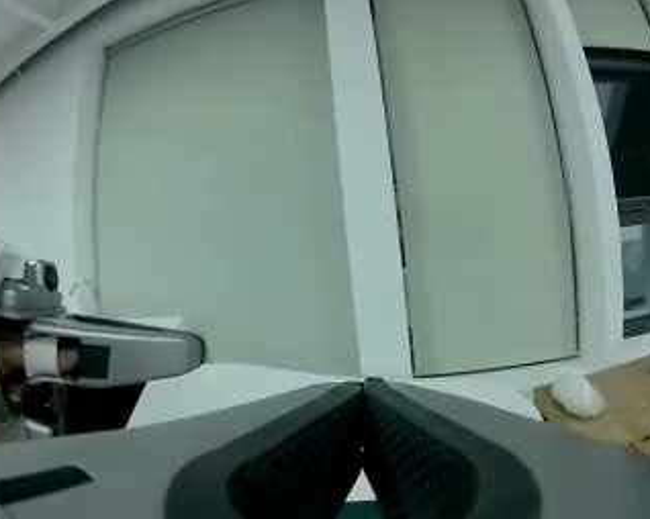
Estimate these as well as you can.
Let me check the distance from the surface at x=563, y=287 to the surface at x=620, y=107. Measure in millimeters. Answer in a sentence. The 3D distance between the surface at x=563, y=287 and the surface at x=620, y=107 comes to 983 mm.
what depth is the surface at x=556, y=107 at
Measure in millimeters. Answer in a sentence. The distance between the camera and the surface at x=556, y=107 comes out to 1021 mm.
Depth estimate for the surface at x=342, y=297, please. Measure in millimeters. Answer in a sentence. The camera sees the surface at x=342, y=297 at a depth of 1350 mm.
Give me the direct distance from the surface at x=556, y=107 to the surface at x=207, y=301. Measure in millimeters. Answer in a sentence. The distance separating the surface at x=556, y=107 and the surface at x=207, y=301 is roughly 1868 mm.
The surface at x=207, y=301: more than 1000 mm from the lens or not? Yes.
what is distance between the surface at x=542, y=7 and the surface at x=530, y=80
Measure in millimeters. Answer in a sentence. Taking depth into account, the surface at x=542, y=7 and the surface at x=530, y=80 are 358 mm apart.
What's the distance to the surface at x=530, y=80 from the camera position (millimeters)? Tell me briefly. The surface at x=530, y=80 sits 1066 mm from the camera.
